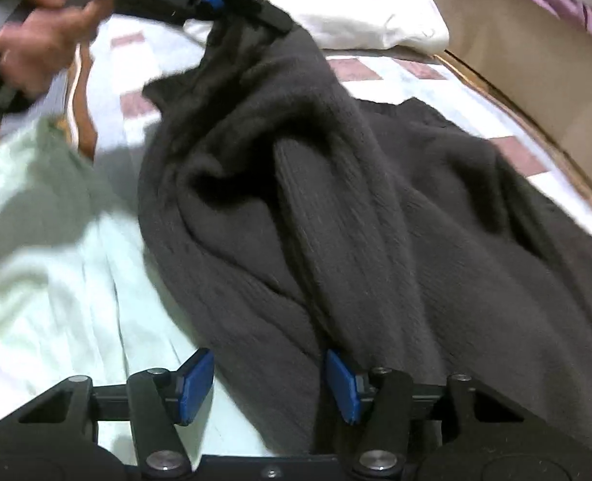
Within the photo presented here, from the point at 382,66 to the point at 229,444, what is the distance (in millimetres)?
453

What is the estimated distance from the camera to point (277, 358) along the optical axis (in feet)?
0.472

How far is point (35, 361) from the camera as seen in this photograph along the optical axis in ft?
0.492

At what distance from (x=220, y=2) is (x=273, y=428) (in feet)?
0.742

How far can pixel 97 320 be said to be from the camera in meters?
0.167

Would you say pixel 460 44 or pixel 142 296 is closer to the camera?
pixel 142 296

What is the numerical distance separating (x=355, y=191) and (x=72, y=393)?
0.128 metres

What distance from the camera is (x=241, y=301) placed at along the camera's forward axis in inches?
6.68

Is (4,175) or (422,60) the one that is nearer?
(4,175)

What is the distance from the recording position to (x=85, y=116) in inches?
11.82

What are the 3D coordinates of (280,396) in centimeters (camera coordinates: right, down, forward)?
(-0.6, 6.2, 13.4)

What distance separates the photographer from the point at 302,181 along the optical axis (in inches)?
6.13

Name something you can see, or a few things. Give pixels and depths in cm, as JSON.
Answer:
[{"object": "pale green cloth", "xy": [34, 248], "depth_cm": 19.0}]

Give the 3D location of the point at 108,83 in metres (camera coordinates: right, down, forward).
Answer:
(-0.209, -0.185, 0.344)

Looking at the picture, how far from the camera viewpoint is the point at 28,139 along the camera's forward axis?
254 millimetres

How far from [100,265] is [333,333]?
0.141m

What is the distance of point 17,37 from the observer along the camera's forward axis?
0.400 feet

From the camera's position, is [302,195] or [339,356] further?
[302,195]
